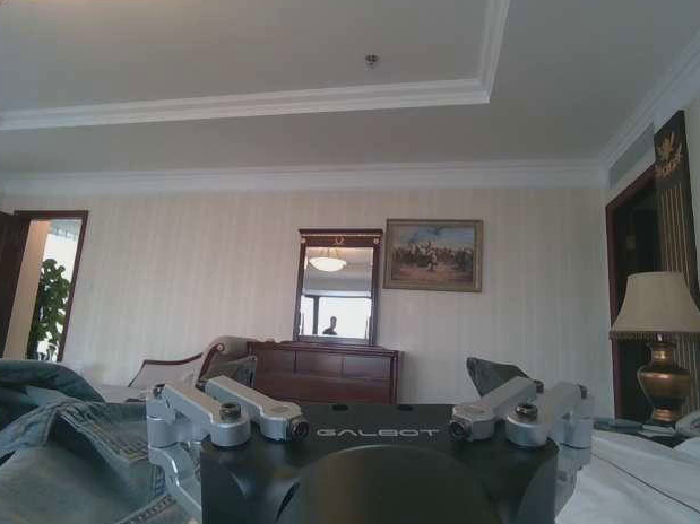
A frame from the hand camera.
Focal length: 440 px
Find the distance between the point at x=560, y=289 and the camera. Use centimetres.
About 349.1 cm
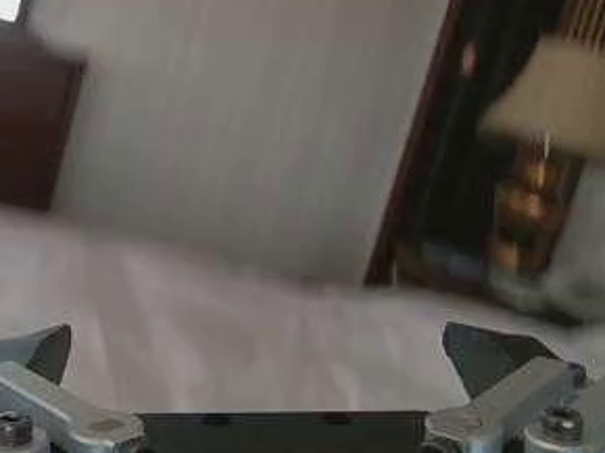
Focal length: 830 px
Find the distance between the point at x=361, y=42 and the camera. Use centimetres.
About 369.0 cm
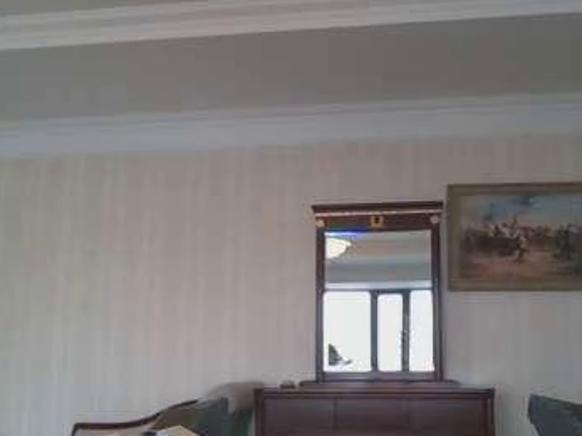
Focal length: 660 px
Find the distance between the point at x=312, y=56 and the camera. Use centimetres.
About 328.5 cm
